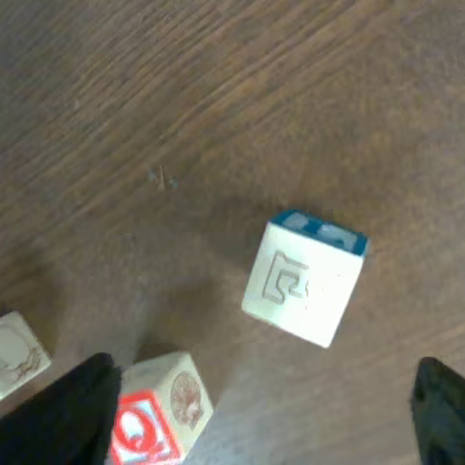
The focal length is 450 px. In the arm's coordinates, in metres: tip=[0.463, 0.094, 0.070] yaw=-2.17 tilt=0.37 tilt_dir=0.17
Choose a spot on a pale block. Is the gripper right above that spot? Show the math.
Pale block: at (311, 254)
Going straight down, the gripper lands at: (301, 305)
Gap right in the picture ~ 0.003 m
Gap up in the picture ~ 0.017 m
Picture right, in the arm's axes = (cos(yaw), sin(yaw)) = (cos(-2.17), sin(-2.17)) = (-0.564, -0.826)
Picture up, in the arm's axes = (-sin(yaw), cos(yaw)) = (0.826, -0.564)
Move = gap right * picture right + gap up * picture up = 0.003 * (-0.564, -0.826) + 0.017 * (0.826, -0.564) = (0.012, -0.012) m
New position = tip + move = (0.463, 0.094) + (0.012, -0.012) = (0.475, 0.082) m
Distance to move = sqrt(0.012**2 + (-0.012)**2) = 0.017 m
Lined up (within 0.02 m)? 0.017 < 0.02, so yes
